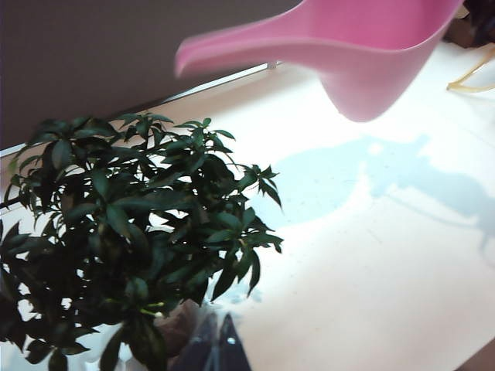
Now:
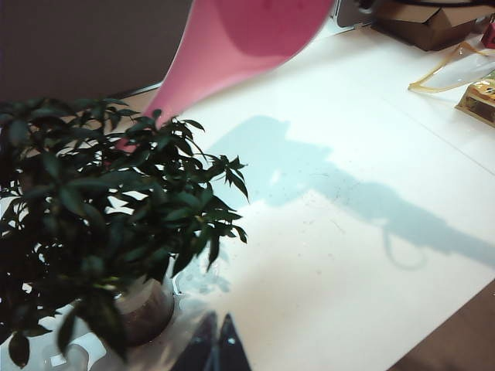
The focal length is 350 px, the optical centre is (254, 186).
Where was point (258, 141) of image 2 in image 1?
[289, 146]
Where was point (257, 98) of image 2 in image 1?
[287, 102]
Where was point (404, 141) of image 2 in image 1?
[444, 145]
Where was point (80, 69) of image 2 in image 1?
[114, 77]
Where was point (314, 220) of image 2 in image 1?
[349, 229]
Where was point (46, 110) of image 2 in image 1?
[89, 131]
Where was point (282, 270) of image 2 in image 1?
[317, 282]
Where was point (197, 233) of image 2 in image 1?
[238, 255]
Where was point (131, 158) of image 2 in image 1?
[171, 175]
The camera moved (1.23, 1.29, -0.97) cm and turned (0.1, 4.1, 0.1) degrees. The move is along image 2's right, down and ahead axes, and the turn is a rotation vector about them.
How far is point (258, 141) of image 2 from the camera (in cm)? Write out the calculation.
Same point in image 1: (289, 146)
Lens distortion: small
Without the rotation = (289, 146) rotated by (-0.1, -4.1, -0.1) degrees = (264, 147)
Disparity in x = 264 - 258 = 6 px, too small to triangulate
Depth ≈ 71.3 cm
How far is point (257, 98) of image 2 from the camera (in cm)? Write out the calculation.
Same point in image 1: (287, 102)
Lens distortion: small
Without the rotation = (287, 102) rotated by (-0.1, -4.1, -0.1) degrees = (262, 103)
Disparity in x = 262 - 257 = 5 px, too small to triangulate
Depth ≈ 81.2 cm
